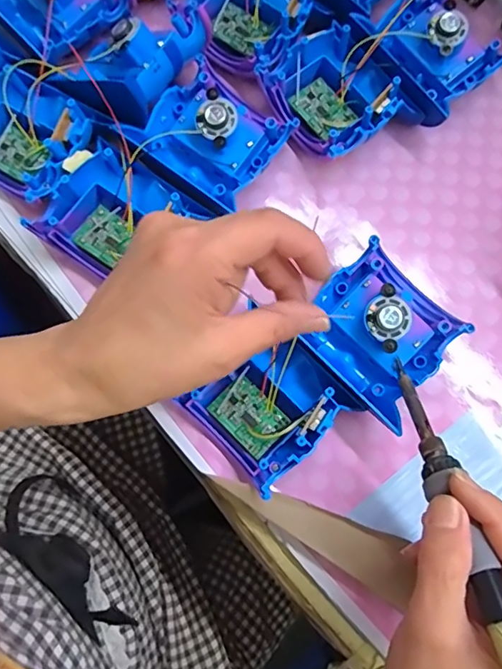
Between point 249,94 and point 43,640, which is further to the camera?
point 249,94

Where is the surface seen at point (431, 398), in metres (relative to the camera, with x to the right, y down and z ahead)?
(0.115, 0.041, 0.319)

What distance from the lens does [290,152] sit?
0.358m

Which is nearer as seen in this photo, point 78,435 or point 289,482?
point 289,482

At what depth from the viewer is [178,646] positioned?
437 mm

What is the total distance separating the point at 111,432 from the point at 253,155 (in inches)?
12.06

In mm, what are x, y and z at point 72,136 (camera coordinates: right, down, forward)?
(-111, -124, 320)

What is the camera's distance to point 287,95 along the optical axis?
0.351m

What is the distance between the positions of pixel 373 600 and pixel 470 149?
0.304 metres

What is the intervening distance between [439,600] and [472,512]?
39 millimetres

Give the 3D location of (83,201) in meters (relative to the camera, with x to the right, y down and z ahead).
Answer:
(-0.105, -0.084, 0.324)

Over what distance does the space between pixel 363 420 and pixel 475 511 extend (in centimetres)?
10.3

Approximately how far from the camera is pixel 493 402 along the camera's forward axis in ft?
1.045

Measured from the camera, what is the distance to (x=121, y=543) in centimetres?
44.8

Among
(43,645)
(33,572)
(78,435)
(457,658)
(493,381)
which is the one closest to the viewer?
(457,658)

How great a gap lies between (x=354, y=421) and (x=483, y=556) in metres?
0.114

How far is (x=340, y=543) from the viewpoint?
291mm

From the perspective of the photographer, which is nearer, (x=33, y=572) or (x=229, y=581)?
(x=33, y=572)

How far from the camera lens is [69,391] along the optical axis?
0.216 m

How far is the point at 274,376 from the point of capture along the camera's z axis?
0.980ft

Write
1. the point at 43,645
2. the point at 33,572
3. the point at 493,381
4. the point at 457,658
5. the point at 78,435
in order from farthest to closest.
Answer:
the point at 78,435 → the point at 33,572 → the point at 493,381 → the point at 43,645 → the point at 457,658

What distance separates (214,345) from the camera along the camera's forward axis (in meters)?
0.213
